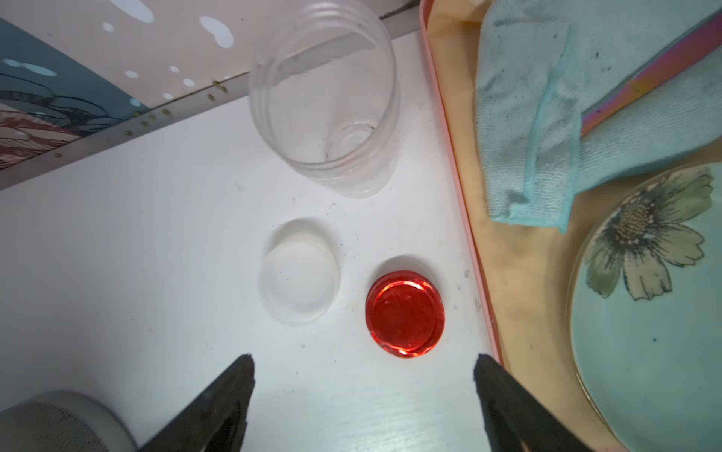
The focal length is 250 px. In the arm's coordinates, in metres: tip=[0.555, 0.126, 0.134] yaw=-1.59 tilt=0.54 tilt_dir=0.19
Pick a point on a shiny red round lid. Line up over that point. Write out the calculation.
Shiny red round lid: pixel (404, 308)
Spot straight below the gripper: (380, 300)
Error right in the image ≈ 0.019 m
Error up in the image ≈ -0.005 m
Image right, in the arm's axes = (cos(yaw), sin(yaw)) = (cos(-1.59), sin(-1.59)) = (-0.019, -1.000)
Image up, in the arm's axes = (-sin(yaw), cos(yaw)) = (1.000, -0.019)
Move = error right × image right + error up × image up = 0.019 × (-0.019, -1.000) + (-0.005) × (1.000, -0.019) = (-0.005, -0.019) m
Goal = tip + move = (0.555, 0.126) + (-0.005, -0.019) = (0.550, 0.107) m
Length of the move = √((-0.005)² + (-0.019)²) = 0.01965 m
Already lined up (within 0.02 m)? 0.01965 < 0.02, so yes
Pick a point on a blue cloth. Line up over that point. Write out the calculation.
Blue cloth: pixel (560, 51)
Spot straight below the gripper: (380, 300)
Error right in the image ≈ 0.116 m
Error up in the image ≈ 0.158 m
Image right, in the arm's axes = (cos(yaw), sin(yaw)) = (cos(-1.59), sin(-1.59)) = (-0.019, -1.000)
Image up, in the arm's axes = (-sin(yaw), cos(yaw)) = (1.000, -0.019)
Move = error right × image right + error up × image up = 0.116 × (-0.019, -1.000) + 0.158 × (1.000, -0.019) = (0.156, -0.119) m
Goal = tip + move = (0.555, 0.126) + (0.156, -0.119) = (0.711, 0.007) m
Length of the move = √(0.156² + (-0.119)²) = 0.196 m
Already lined up (within 0.02 m)? 0.196 ≥ 0.02, so no
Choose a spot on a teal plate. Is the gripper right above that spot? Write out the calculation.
Teal plate: pixel (645, 294)
Spot straight below the gripper: (380, 300)
Error right in the image ≈ 0.187 m
Error up in the image ≈ 0.011 m
Image right, in the arm's axes = (cos(yaw), sin(yaw)) = (cos(-1.59), sin(-1.59)) = (-0.019, -1.000)
Image up, in the arm's axes = (-sin(yaw), cos(yaw)) = (1.000, -0.019)
Move = error right × image right + error up × image up = 0.187 × (-0.019, -1.000) + 0.011 × (1.000, -0.019) = (0.007, -0.187) m
Goal = tip + move = (0.555, 0.126) + (0.007, -0.187) = (0.562, -0.061) m
Length of the move = √(0.007² + (-0.187)²) = 0.187 m
Lined up (within 0.02 m)? 0.187 ≥ 0.02, so no
